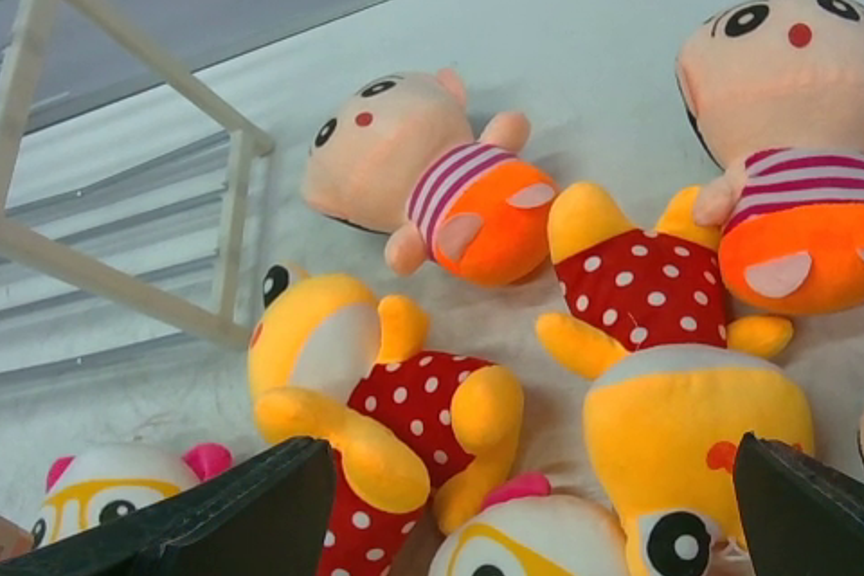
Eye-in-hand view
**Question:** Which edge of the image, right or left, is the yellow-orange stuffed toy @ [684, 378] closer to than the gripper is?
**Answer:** Right

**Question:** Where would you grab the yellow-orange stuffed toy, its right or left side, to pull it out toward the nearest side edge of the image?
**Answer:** Right

